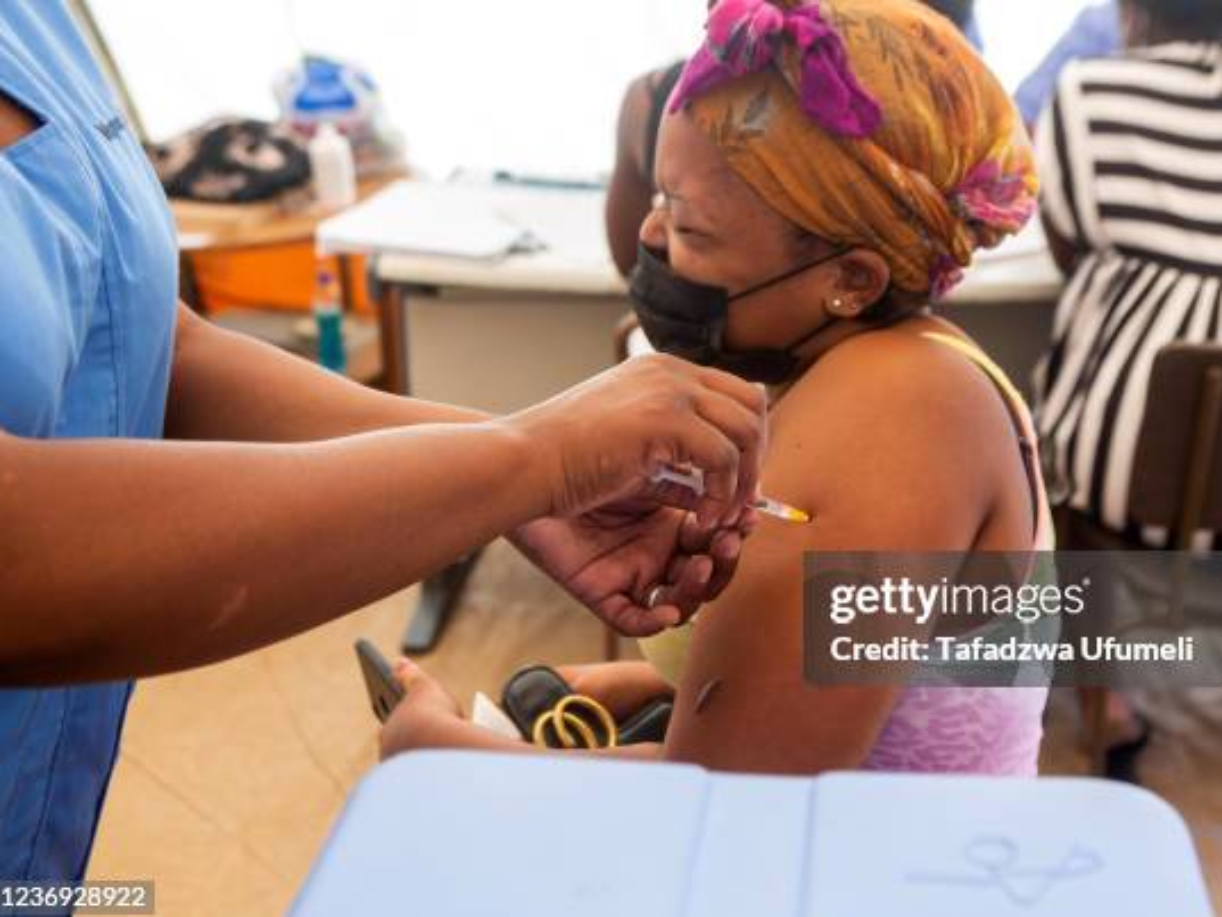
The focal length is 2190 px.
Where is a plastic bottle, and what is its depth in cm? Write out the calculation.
Pixel: (328, 317)
Opposite edges: (324, 258), (335, 372)
Size in the image = √((335 - 324)² + (372 - 258)²) = 115 px
Physical size ≈ 15.4 cm
Distance = focal length × physical size / size in the image = 2190 × 15.4 / 115 = 293.3 cm
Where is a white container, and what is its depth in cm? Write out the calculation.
Pixel: (333, 169)
Opposite edges: (326, 124), (337, 208)
Size in the image = √((337 - 326)² + (208 - 124)²) = 85 px
Physical size ≈ 11.8 cm
Distance = focal length × physical size / size in the image = 2190 × 11.8 / 85 = 304.0 cm
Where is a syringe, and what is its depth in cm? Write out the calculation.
Pixel: (756, 504)
Opposite edges: (658, 472), (811, 519)
Size in the image = √((811 - 658)² + (519 - 472)²) = 160 px
Physical size ≈ 9.7 cm
Distance = focal length × physical size / size in the image = 2190 × 9.7 / 160 = 132.8 cm
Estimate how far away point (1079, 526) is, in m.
2.323
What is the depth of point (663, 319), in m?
1.652
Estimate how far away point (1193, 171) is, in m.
2.205
